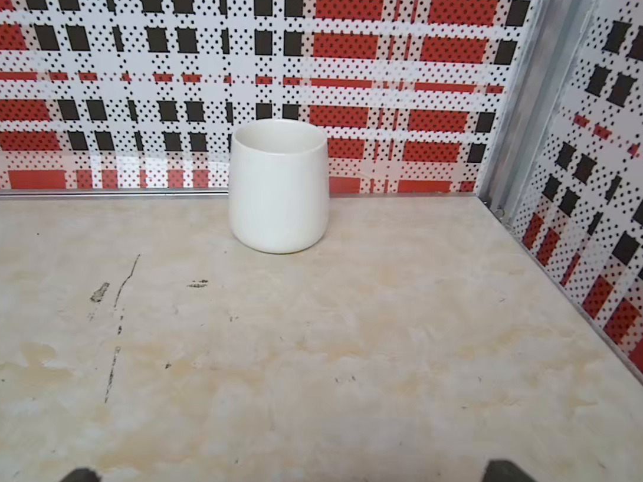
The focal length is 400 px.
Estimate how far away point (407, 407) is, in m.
0.247
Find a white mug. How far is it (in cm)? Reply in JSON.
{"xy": [278, 160], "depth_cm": 30.9}
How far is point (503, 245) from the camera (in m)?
0.388
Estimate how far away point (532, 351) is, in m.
0.286
